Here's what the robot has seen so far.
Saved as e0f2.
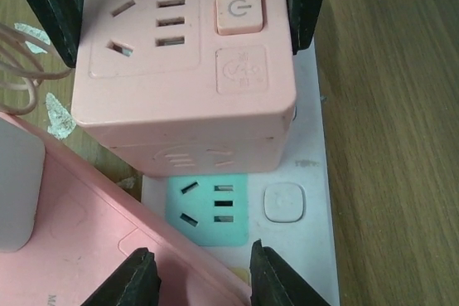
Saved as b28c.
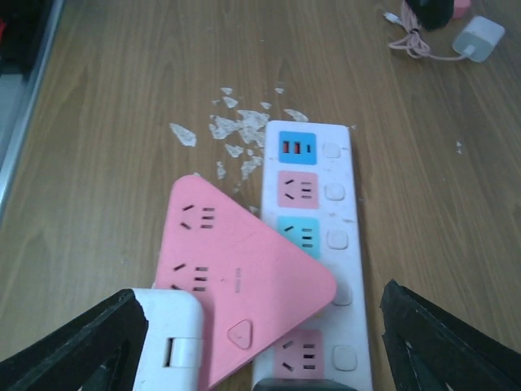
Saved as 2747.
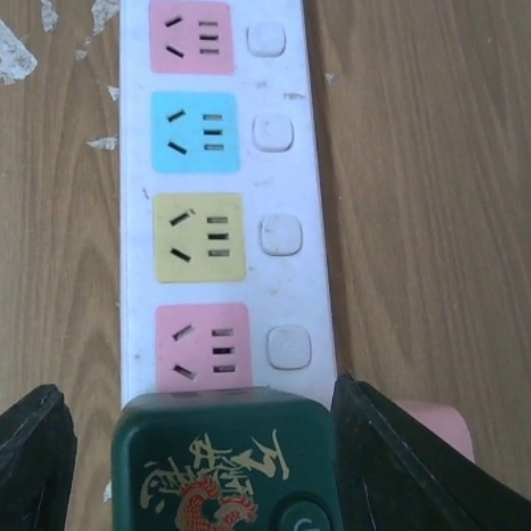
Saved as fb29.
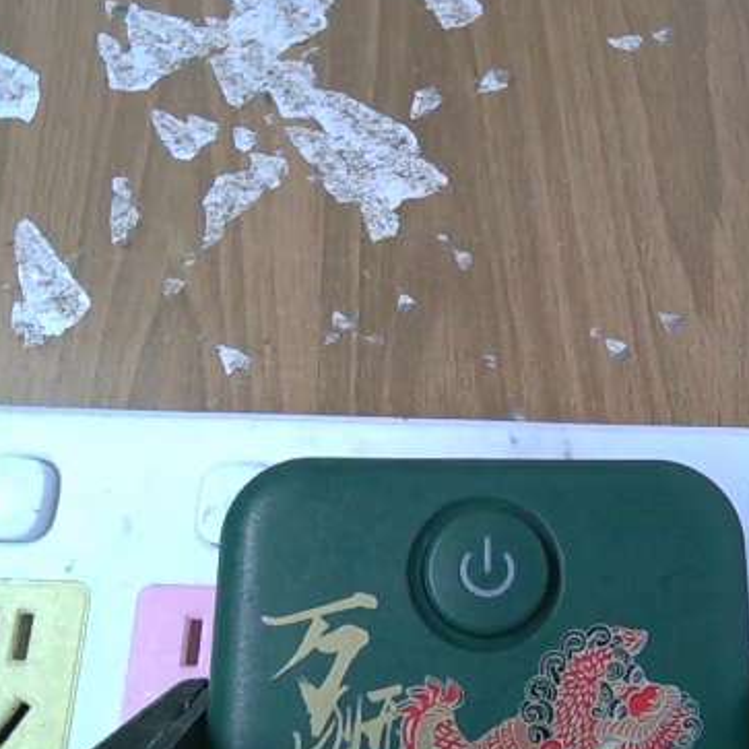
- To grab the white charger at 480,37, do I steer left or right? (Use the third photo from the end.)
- Right.
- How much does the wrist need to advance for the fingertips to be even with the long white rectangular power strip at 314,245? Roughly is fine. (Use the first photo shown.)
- Around 2 centimeters.
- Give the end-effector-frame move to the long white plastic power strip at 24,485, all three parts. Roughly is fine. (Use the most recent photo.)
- Left: 8 centimeters, up: 0 centimeters and forward: 5 centimeters.
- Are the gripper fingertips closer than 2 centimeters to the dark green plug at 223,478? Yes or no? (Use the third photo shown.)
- No.
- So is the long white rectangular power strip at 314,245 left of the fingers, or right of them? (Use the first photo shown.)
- Right.
